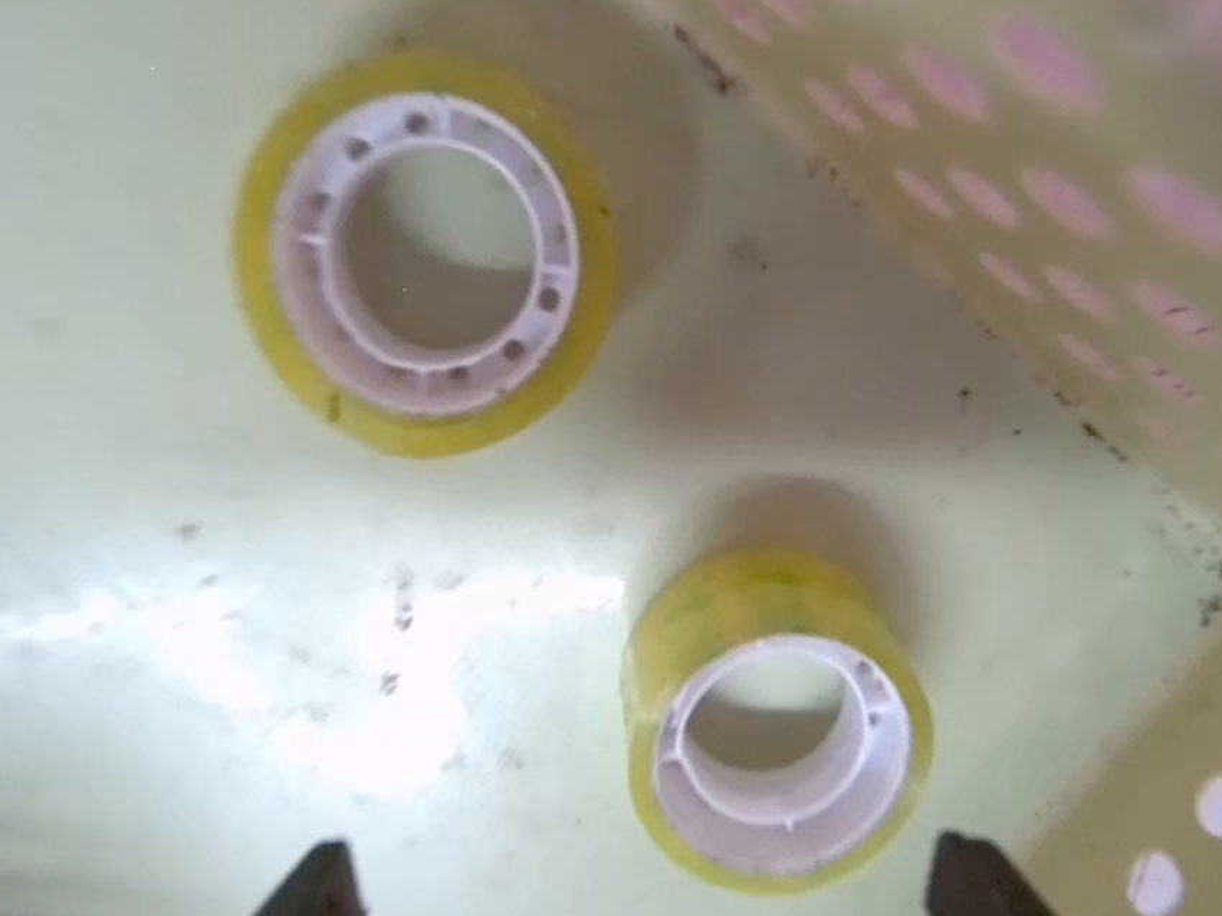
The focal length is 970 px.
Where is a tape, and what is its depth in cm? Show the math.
Position in the image: (779, 830)
Endpoints: (629, 732), (927, 710)
Apparent size = √((927 - 629)² + (732 - 710)²) = 299 px
Actual size ≈ 4.2 cm
Distance from the camera = focal length × actual size / apparent size = 970 × 4.2 / 299 = 13.6 cm
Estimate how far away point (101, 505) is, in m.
0.137
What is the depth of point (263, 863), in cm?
15.0
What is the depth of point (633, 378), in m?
0.140
